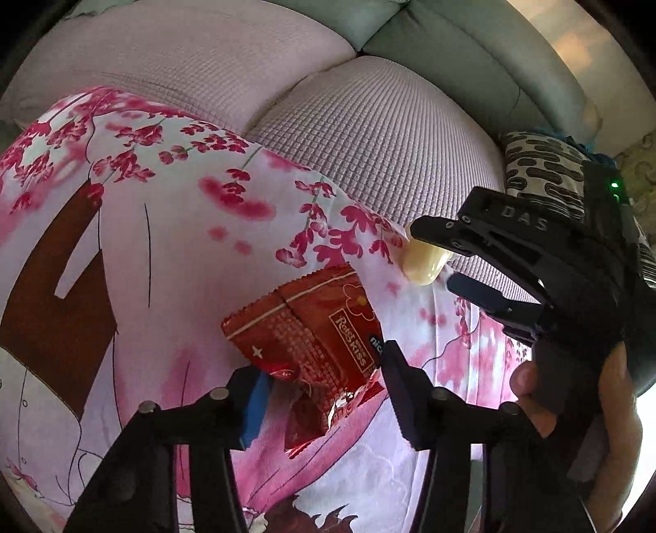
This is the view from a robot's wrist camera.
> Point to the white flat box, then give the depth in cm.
No white flat box in view, so I can't say.
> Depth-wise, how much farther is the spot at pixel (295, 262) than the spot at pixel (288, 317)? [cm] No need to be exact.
5 cm
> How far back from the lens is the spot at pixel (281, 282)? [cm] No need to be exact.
14 cm
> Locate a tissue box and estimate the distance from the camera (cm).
There isn't a tissue box in this view.
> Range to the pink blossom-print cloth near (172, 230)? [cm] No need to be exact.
11 cm
